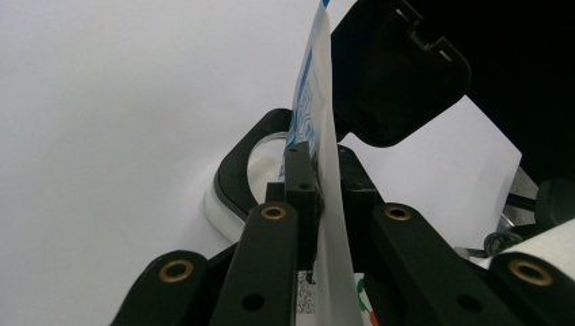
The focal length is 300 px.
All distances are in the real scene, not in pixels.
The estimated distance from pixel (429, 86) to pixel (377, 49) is 0.034 meters.
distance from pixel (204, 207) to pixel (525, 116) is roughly 0.922 meters
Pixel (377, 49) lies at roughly 0.158 meters from the camera.
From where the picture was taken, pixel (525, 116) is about 0.793 meters away.
